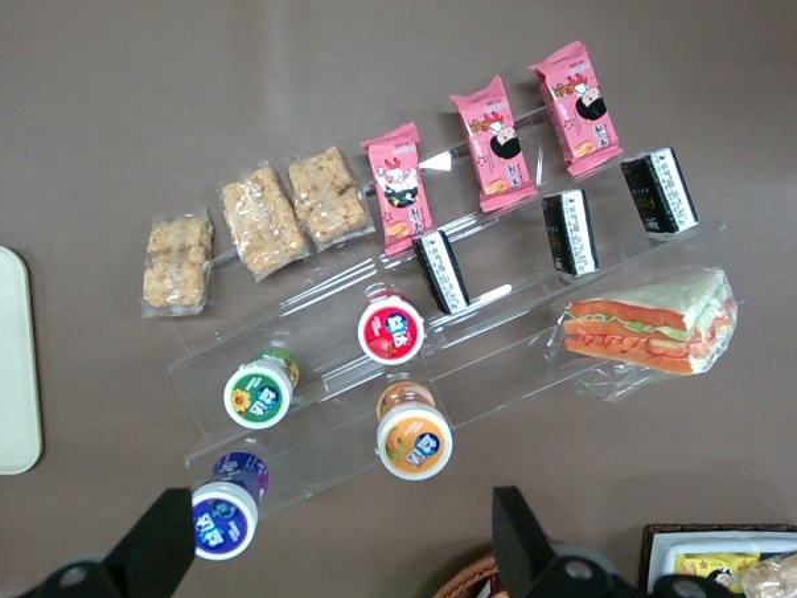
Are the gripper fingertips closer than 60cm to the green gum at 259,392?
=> yep
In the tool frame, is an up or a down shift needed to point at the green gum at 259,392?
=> down
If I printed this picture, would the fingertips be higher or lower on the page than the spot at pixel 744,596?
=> higher
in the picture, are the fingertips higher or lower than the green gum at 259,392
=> lower
